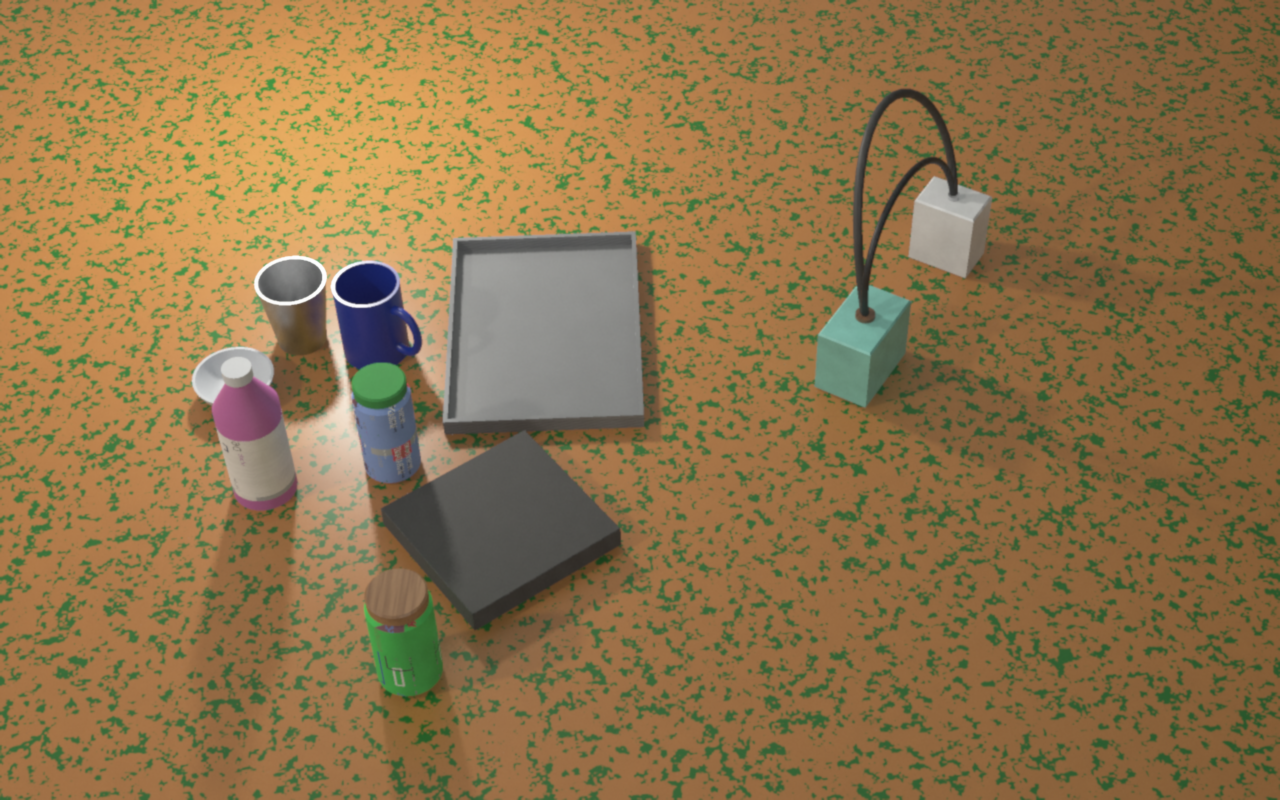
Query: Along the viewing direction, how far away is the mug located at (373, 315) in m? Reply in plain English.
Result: The photo places the mug located at (373, 315) at a depth of 2.05 meters.
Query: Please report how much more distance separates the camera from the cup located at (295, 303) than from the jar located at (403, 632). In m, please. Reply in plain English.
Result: How much farther the cup located at (295, 303) is than the jar located at (403, 632) from the camera: 0.33 meters.
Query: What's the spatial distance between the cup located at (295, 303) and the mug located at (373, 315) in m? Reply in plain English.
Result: The actual distance between the cup located at (295, 303) and the mug located at (373, 315) is close to 0.09 meters.
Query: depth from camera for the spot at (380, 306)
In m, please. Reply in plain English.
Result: As far as I can tell, the spot at (380, 306) is 2.05 meters from the camera.
